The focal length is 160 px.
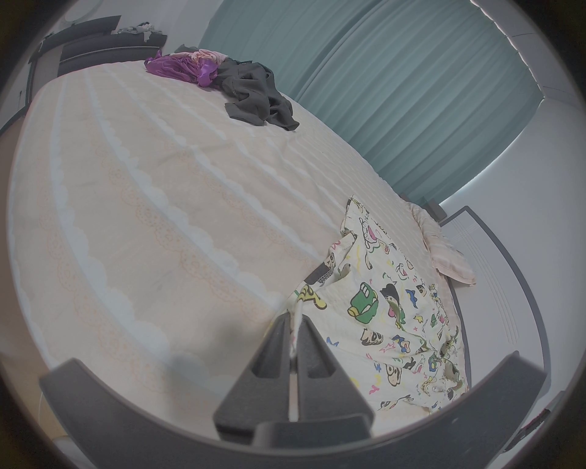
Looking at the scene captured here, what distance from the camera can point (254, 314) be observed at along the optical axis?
0.368 ft

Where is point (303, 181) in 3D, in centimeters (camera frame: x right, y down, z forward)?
(2.0, -9.3, 27.0)

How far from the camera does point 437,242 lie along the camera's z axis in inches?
26.91

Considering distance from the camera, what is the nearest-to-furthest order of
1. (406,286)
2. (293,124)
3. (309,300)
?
(309,300)
(406,286)
(293,124)

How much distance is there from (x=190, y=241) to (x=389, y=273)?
0.992ft

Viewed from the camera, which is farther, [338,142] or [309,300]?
[338,142]

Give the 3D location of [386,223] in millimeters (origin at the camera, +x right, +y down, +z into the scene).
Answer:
(293, -34, 446)

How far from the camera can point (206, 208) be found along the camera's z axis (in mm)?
138

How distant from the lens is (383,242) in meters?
0.307

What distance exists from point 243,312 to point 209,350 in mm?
36

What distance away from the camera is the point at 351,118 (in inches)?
45.67

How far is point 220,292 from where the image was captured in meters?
0.107

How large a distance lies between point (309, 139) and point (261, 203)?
1.402 feet

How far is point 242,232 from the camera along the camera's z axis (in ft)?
0.487

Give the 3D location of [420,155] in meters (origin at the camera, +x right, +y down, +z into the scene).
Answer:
(1.176, -0.721, 1.106)

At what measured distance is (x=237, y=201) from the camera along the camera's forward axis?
16.4 centimetres

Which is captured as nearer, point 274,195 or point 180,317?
point 180,317

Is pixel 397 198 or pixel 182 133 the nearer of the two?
pixel 182 133

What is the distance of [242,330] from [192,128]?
0.893 feet

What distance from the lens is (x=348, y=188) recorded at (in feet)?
1.314

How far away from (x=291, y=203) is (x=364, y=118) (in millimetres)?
1473

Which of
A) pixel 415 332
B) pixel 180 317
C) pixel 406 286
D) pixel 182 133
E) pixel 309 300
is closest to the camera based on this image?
pixel 180 317

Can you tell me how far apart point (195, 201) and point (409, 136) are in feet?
5.494
